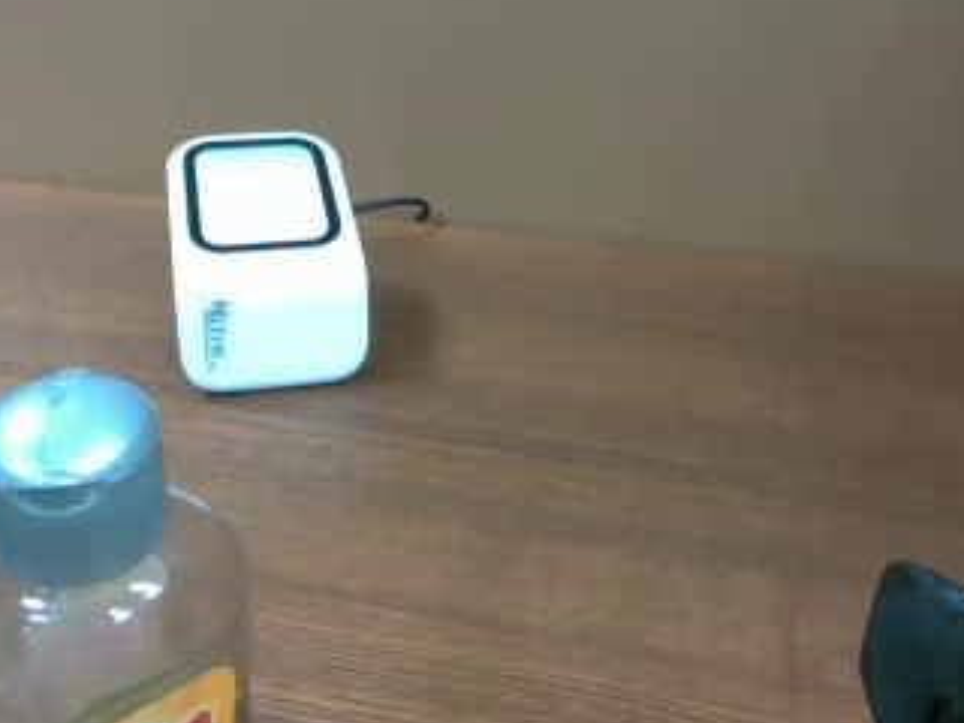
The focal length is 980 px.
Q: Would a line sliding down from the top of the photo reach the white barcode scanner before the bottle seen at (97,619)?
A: yes
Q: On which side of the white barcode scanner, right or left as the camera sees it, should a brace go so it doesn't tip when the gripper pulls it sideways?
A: right
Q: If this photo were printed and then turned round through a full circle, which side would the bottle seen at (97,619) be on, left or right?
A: left
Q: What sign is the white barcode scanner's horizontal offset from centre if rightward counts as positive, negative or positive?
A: negative
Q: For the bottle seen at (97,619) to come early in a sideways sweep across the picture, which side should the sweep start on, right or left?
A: left
